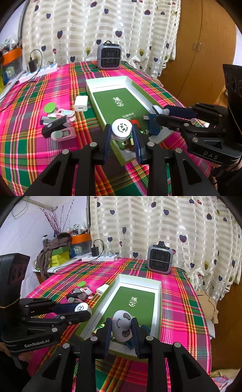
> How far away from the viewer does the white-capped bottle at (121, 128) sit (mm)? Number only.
113
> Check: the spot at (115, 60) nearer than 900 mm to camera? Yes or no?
Yes.
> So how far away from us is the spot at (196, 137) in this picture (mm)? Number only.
70
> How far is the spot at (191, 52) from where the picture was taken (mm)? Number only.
618
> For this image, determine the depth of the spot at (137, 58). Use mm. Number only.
835
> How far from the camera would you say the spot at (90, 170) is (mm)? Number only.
48
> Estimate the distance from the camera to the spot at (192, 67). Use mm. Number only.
664
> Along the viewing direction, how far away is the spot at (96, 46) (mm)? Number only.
589
